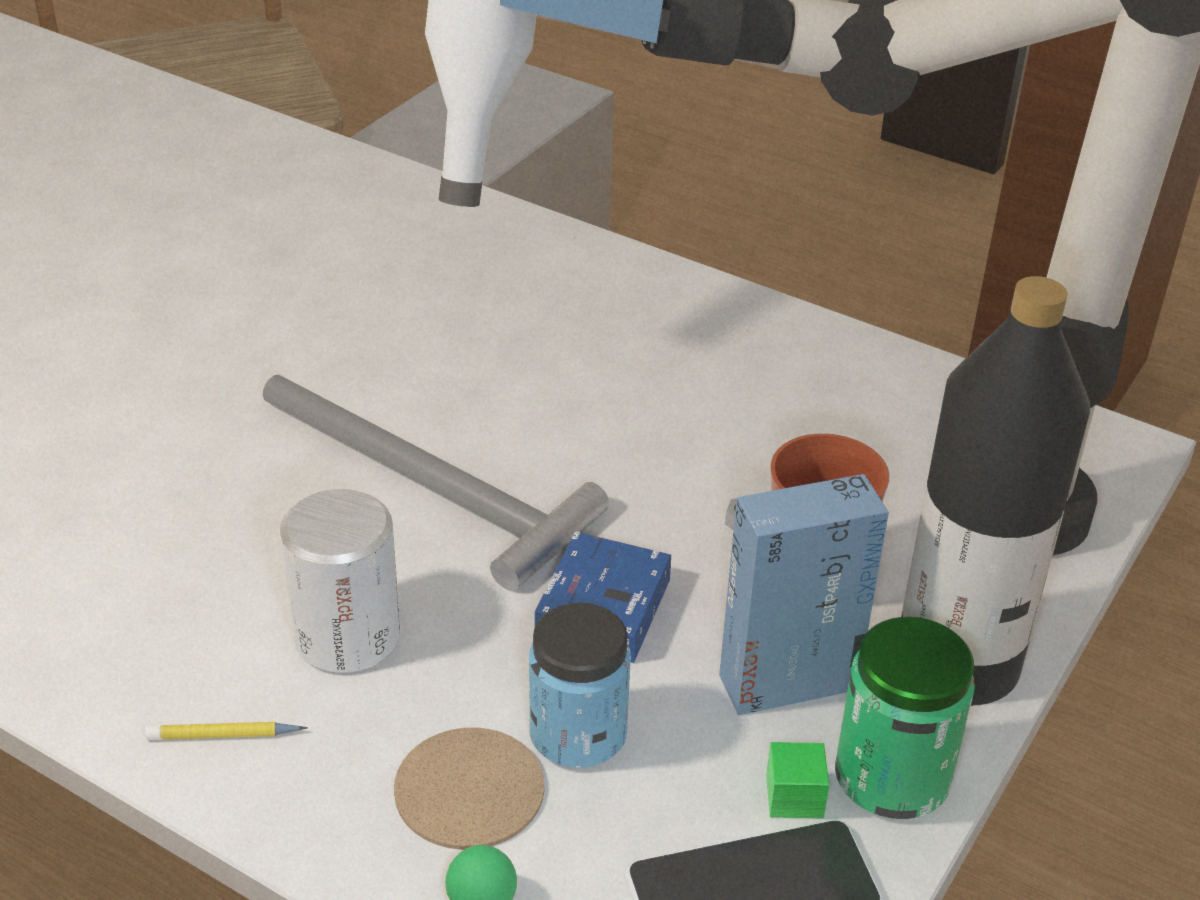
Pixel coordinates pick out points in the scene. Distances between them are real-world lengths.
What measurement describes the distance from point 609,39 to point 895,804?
10.339 feet

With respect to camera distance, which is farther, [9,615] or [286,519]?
[9,615]

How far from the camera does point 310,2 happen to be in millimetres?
4094

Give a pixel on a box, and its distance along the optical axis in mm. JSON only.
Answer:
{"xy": [610, 582], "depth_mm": 1200}

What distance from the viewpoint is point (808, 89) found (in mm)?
3808

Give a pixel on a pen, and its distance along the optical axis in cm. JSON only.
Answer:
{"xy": [218, 730], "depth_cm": 111.1}

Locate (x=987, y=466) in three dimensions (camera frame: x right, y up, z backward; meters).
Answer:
(0.235, -0.010, -1.026)

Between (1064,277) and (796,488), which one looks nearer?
(796,488)

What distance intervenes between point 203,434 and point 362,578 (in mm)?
314

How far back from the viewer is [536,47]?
3937 mm

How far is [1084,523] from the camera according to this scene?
126.1 centimetres

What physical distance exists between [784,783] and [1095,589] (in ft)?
1.086

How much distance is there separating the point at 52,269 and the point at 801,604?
81.4 cm

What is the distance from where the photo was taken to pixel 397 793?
3.544 feet

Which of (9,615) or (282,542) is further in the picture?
(9,615)

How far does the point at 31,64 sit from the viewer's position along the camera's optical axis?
184.3 centimetres

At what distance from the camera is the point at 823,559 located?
1.068 meters

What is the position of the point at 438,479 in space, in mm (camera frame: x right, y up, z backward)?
(-123, -23, -1293)

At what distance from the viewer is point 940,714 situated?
1.016m
